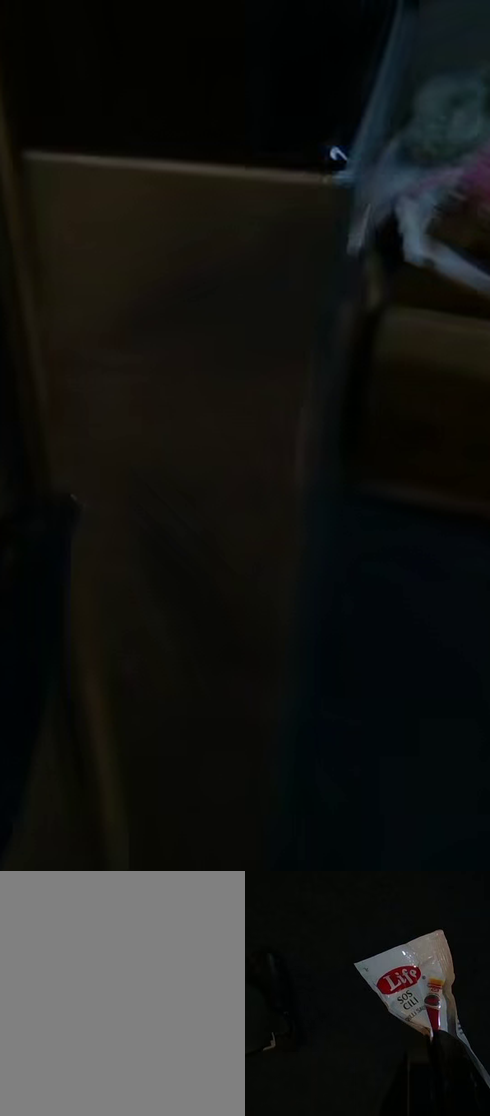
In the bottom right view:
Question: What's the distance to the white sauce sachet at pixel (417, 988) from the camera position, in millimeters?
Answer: ~119 millimeters

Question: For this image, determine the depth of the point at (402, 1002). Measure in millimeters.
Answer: ~119 millimeters

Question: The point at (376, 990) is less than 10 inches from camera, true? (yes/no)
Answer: yes

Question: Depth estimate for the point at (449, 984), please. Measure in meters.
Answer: ~0.120 meters

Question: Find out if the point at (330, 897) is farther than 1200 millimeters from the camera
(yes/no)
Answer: no

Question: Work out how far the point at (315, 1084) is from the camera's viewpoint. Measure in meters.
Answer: ~0.627 meters

